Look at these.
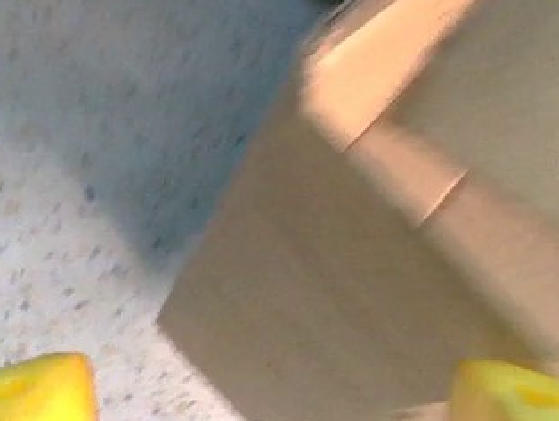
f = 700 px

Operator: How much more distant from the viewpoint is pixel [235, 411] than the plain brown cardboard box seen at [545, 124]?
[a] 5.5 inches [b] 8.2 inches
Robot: [a]
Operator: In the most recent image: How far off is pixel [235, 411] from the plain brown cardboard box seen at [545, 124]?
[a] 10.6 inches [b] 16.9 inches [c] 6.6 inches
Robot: [c]
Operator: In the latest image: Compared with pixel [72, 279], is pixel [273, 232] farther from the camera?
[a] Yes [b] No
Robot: [b]
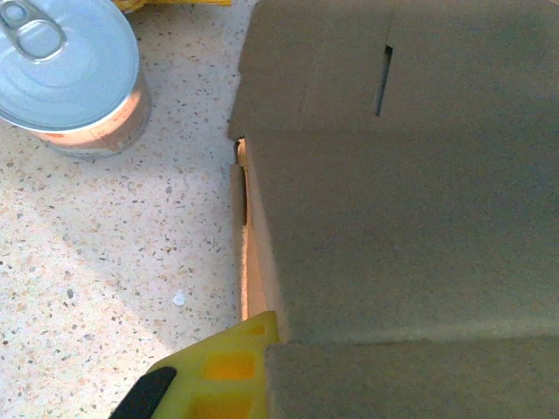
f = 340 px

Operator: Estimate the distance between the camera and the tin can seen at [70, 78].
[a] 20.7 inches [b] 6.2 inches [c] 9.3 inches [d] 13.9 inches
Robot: [b]
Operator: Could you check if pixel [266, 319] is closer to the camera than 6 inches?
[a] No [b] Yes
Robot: [b]
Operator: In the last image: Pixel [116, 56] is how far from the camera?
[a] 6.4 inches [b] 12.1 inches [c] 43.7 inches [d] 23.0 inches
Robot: [a]
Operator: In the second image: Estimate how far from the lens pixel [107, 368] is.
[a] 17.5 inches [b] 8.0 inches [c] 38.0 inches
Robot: [b]
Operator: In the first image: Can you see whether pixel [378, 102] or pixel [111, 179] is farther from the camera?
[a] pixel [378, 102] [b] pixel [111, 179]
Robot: [b]
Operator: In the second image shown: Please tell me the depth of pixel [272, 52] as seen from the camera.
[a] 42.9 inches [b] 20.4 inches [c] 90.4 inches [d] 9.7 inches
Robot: [d]
